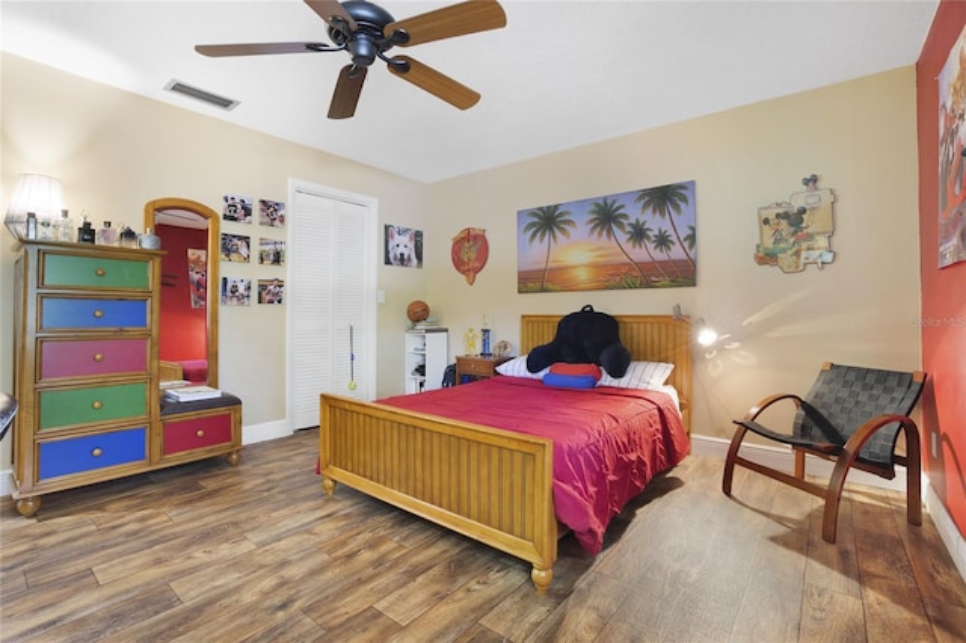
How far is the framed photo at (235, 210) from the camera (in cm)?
376.8
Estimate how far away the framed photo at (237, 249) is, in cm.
377.1
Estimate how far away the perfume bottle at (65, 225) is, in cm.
283.0
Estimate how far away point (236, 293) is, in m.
3.768
